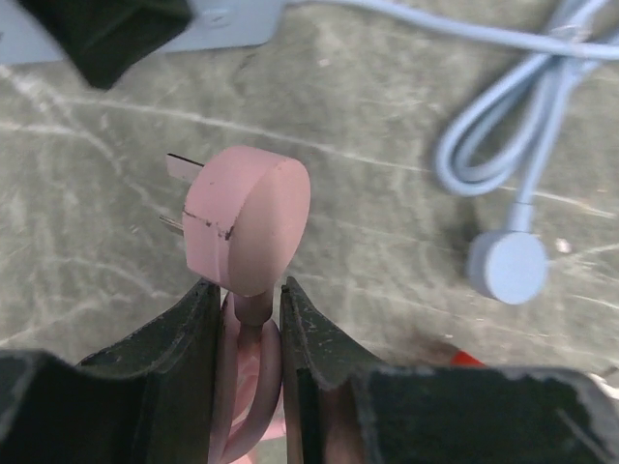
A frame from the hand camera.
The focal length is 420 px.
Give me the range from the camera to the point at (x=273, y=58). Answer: approx. 247mm
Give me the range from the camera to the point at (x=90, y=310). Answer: approx. 240mm
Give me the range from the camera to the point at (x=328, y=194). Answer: approx. 246mm
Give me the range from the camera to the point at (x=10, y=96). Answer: approx. 242mm
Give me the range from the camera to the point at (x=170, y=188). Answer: approx. 244mm
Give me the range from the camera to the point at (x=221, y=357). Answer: approx. 133mm
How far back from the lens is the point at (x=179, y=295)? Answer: approx. 242mm
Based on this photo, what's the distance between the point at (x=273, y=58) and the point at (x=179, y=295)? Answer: approx. 152mm
